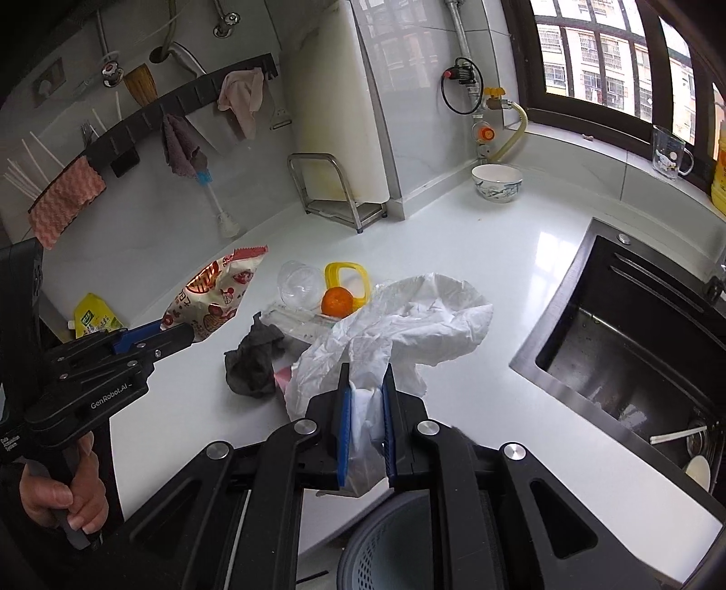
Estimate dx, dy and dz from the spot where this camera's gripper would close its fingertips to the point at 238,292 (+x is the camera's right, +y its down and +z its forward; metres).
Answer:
(-0.086, -0.048, 0.045)

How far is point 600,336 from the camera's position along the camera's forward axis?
17.75 inches

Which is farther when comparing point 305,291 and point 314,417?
point 305,291

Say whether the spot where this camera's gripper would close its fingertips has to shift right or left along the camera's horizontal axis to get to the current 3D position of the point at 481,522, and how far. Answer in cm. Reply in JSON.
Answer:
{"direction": "right", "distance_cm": 2.3}

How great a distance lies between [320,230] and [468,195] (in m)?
0.34

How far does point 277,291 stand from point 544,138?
0.67m

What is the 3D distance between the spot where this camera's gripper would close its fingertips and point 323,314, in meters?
0.27

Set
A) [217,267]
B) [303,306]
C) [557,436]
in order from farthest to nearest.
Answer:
[303,306] → [557,436] → [217,267]

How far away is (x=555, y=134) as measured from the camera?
0.45 metres

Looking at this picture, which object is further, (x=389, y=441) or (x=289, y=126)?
(x=289, y=126)

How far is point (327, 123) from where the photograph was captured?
0.42 meters

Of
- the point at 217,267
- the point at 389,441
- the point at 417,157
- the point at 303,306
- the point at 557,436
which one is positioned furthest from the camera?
the point at 417,157

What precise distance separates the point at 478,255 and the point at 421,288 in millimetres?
333

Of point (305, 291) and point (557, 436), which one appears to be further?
point (305, 291)

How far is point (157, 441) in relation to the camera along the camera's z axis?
12.08 inches

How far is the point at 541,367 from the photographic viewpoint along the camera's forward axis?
27.1 cm

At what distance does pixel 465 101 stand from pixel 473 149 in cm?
14.5

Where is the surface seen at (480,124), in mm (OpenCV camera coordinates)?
(268, -427, 502)

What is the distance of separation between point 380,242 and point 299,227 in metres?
0.23

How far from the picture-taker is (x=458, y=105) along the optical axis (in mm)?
479

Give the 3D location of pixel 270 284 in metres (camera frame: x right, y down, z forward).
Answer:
(-0.175, -0.045, 0.499)

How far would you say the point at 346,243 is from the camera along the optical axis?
53.2 cm

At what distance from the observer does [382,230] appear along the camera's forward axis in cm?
53.3

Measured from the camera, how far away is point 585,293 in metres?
0.47

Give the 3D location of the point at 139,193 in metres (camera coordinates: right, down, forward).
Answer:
(-0.466, -0.240, 0.398)

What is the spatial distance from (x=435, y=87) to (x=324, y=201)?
38.1 cm

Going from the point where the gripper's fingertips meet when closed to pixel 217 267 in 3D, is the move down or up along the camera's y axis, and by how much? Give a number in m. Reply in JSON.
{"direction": "up", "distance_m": 0.065}
